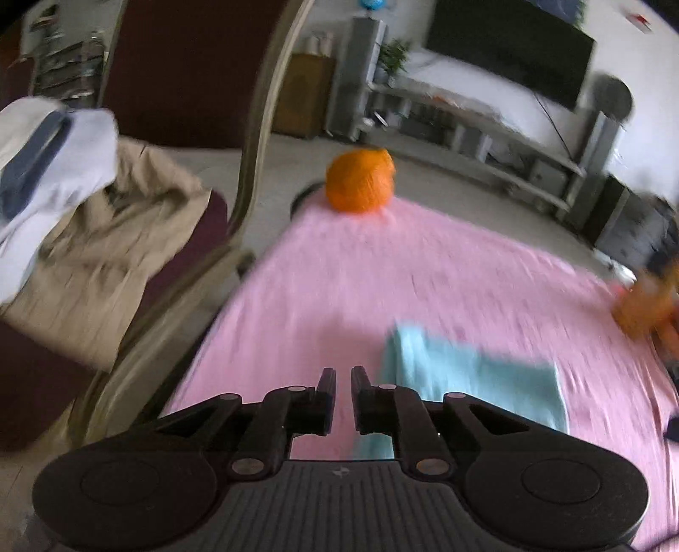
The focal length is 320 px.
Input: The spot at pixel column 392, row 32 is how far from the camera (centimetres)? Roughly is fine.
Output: 156
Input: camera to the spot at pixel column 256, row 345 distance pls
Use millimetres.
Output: 243
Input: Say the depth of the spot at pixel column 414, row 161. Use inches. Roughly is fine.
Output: 79
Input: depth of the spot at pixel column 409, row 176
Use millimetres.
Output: 1744
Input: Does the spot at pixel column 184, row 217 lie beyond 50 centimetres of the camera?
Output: No.
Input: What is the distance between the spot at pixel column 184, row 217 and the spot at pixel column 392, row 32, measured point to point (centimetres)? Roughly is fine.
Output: 224
